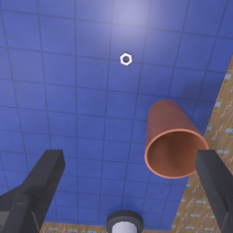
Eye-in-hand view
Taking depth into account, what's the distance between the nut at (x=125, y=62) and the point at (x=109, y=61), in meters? 0.027
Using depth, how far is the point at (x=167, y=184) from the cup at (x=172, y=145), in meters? 0.151
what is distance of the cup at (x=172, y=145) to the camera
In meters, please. 0.330
